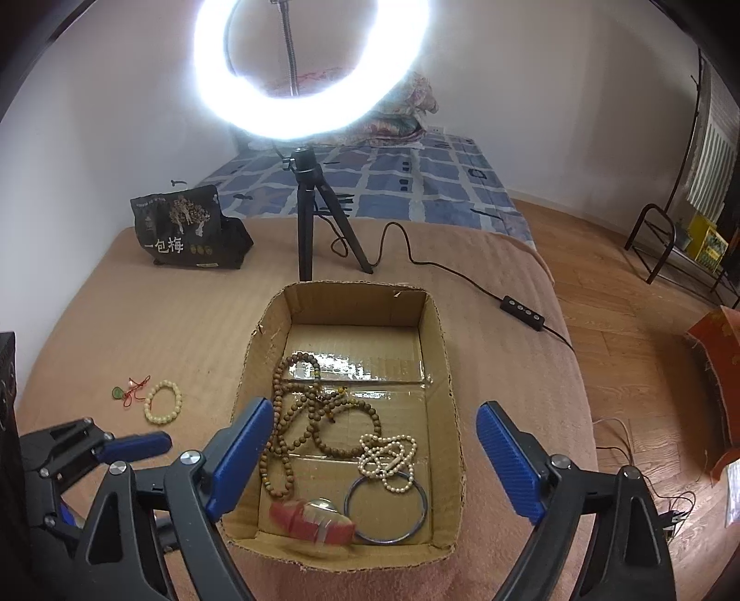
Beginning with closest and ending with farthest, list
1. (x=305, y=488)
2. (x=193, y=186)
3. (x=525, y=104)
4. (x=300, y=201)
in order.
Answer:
(x=305, y=488) < (x=300, y=201) < (x=193, y=186) < (x=525, y=104)

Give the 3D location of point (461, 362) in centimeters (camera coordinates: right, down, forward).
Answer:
(10.3, 4.7, 31.5)

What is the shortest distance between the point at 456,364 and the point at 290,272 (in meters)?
0.272

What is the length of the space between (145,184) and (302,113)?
68.5 centimetres

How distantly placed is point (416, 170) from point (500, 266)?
0.484m

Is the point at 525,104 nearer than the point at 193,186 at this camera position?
No

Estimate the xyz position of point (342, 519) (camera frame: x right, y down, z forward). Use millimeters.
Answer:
(-21, 138, 163)

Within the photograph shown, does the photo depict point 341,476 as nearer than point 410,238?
Yes

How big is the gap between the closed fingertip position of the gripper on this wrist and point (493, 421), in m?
0.055

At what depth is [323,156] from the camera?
83.2 cm

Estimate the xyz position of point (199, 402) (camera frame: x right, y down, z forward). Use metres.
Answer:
(-0.196, 0.092, 0.270)

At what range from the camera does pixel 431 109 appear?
30.62 inches

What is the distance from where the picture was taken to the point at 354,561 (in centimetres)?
14.6

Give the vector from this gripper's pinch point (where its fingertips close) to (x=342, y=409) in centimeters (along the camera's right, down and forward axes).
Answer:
(-3.1, 5.0, 14.2)

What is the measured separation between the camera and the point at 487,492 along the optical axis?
0.715ft

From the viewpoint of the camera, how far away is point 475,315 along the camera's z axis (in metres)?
0.363

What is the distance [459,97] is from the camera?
1052 millimetres

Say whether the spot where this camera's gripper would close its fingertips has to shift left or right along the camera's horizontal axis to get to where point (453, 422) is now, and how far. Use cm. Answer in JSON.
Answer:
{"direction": "right", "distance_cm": 6.3}

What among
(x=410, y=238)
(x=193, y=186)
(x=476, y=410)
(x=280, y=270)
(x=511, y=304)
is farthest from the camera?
(x=193, y=186)

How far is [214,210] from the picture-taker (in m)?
0.347

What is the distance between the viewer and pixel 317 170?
0.290 meters

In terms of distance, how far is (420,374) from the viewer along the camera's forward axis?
0.295m

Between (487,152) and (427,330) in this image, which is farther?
(487,152)

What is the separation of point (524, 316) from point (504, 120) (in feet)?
4.465

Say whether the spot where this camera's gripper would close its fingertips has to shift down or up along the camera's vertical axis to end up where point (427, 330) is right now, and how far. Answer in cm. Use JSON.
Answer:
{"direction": "up", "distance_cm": 2.7}

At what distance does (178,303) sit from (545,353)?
537 millimetres

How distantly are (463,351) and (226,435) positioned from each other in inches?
11.40
